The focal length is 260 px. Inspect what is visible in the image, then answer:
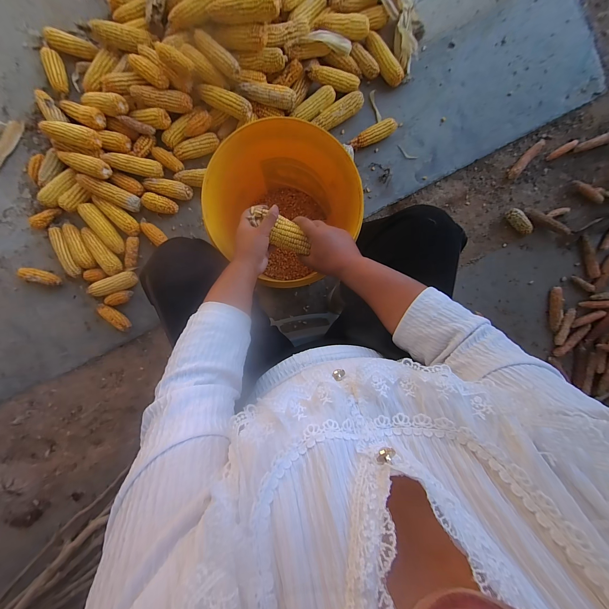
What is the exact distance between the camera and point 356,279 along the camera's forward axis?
1.342ft

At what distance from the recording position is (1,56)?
748mm

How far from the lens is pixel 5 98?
0.76 metres

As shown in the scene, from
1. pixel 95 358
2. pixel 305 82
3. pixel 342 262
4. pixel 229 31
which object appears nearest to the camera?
pixel 342 262

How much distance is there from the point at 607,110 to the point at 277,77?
1.02 metres

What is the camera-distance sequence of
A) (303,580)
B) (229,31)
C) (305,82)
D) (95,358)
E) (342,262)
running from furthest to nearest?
(95,358), (305,82), (229,31), (342,262), (303,580)

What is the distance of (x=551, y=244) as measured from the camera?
0.82 meters

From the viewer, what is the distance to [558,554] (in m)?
0.14

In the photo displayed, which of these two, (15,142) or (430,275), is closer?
(430,275)

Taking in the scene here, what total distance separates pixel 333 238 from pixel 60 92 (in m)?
0.97

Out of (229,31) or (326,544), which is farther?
(229,31)

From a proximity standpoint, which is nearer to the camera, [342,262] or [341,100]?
[342,262]

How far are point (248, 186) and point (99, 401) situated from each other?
2.798 ft

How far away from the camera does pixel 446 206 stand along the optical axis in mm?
831

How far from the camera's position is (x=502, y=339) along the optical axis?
0.31 metres

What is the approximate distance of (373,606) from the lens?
12.8 cm

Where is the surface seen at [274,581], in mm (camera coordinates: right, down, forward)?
(-17, 156, 145)

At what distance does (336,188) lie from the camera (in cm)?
58.9

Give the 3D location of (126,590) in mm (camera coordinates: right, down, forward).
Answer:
(-99, 159, 142)

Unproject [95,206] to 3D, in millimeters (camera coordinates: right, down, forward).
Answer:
(-618, -289, 758)

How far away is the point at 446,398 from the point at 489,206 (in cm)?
86.7

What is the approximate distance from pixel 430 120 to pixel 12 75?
126.1 centimetres

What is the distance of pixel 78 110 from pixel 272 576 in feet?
3.55
